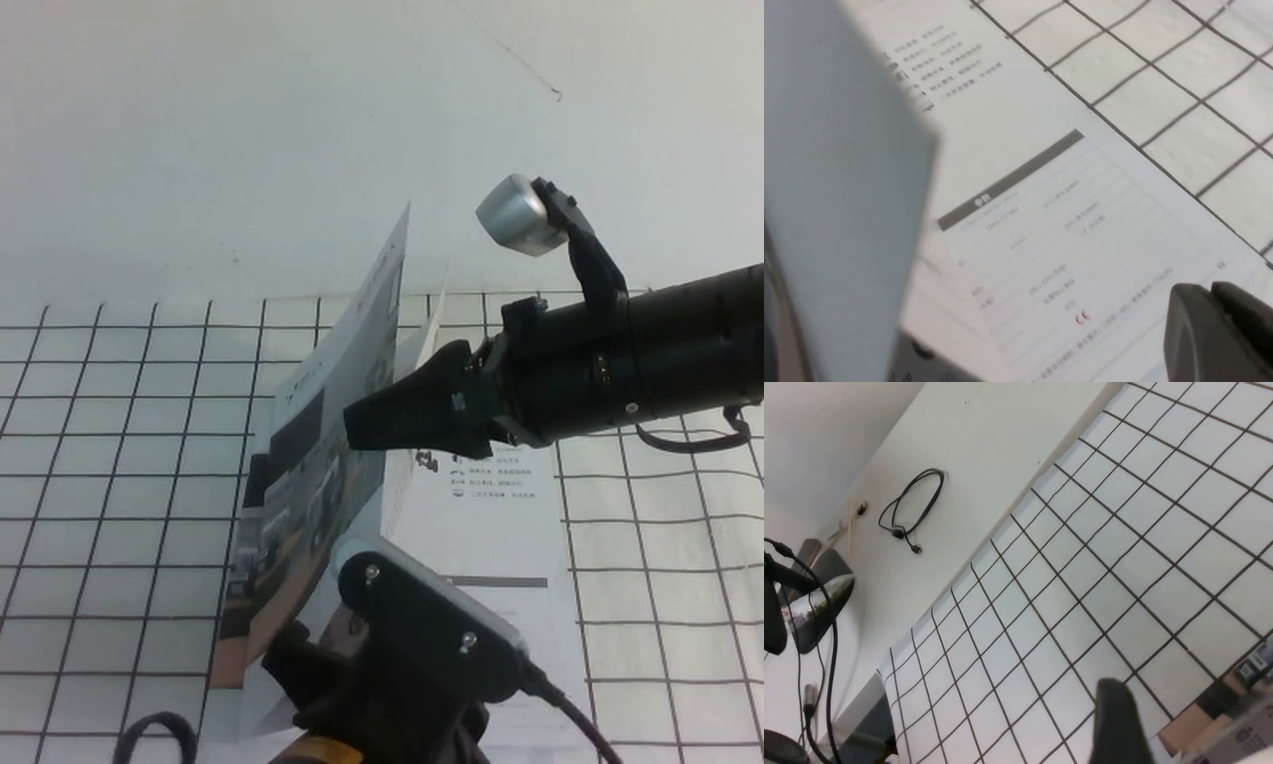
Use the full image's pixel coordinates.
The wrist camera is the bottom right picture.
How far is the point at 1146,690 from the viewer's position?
35.6 centimetres

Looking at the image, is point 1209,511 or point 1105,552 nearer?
point 1209,511

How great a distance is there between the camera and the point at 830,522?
1.118 metres

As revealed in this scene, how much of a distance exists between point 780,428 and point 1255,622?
1.116m

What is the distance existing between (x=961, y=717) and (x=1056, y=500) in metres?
0.256

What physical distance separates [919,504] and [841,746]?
39.4 centimetres

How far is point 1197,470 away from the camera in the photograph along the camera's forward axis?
41.8 cm

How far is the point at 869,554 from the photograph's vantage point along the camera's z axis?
0.868 meters

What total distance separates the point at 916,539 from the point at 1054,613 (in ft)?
1.215

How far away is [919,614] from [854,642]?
0.539 feet

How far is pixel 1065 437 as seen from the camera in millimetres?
593

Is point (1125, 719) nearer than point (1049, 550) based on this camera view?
Yes

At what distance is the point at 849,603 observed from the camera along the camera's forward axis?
0.830 m

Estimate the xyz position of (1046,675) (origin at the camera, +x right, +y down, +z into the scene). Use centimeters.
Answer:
(2.6, 8.3, 43.2)

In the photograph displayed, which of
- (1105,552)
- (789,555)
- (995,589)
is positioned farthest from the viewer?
(789,555)

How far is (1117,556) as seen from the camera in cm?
43.8

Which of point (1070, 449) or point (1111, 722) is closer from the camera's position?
point (1111, 722)

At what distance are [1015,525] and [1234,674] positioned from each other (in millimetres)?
328

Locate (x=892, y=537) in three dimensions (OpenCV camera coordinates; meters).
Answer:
(-0.214, -0.080, 0.831)

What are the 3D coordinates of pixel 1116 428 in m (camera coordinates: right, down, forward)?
(0.107, -0.168, 0.525)

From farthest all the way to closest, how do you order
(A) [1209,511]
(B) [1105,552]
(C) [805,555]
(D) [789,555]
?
(C) [805,555] > (D) [789,555] > (B) [1105,552] > (A) [1209,511]

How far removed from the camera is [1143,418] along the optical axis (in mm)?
501

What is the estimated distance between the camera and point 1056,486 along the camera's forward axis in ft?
1.817
